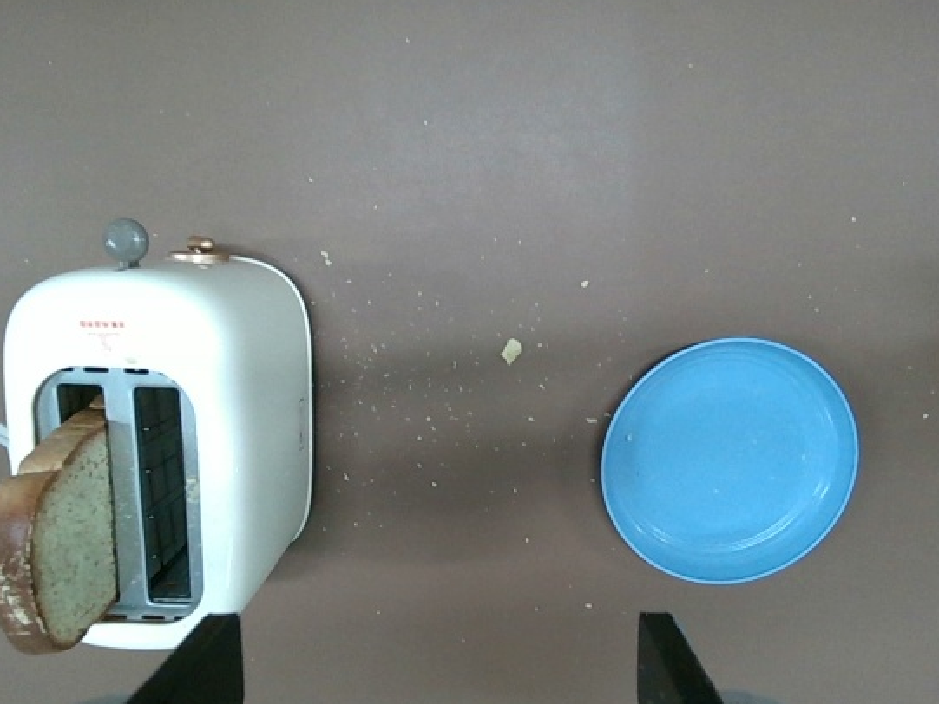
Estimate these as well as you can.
Which vertical edge of the frame is the closest one to the toaster, left or right?
1: left 2: right
1: left

In a left-to-right scan of the image, is the blue plate at [731, 444] met after or before the midpoint?
1: before 2: after
2: after

To set a sponge in the opposite half of the image from the toaster, should the robot put it in the left or right half?
1: right 2: left
1: right

